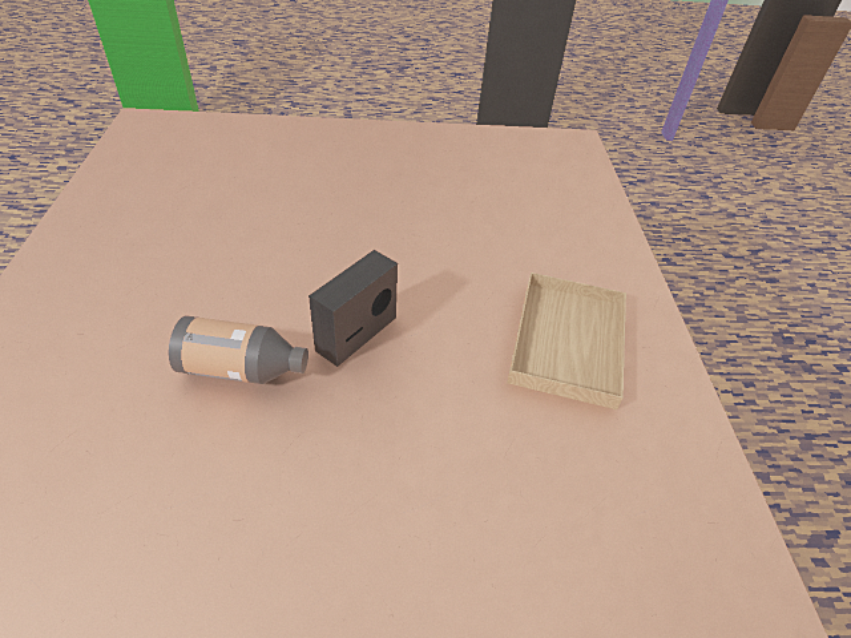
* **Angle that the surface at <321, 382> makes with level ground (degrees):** 0
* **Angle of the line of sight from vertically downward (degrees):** 44
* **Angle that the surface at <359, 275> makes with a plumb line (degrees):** 90
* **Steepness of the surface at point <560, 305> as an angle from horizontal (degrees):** 0
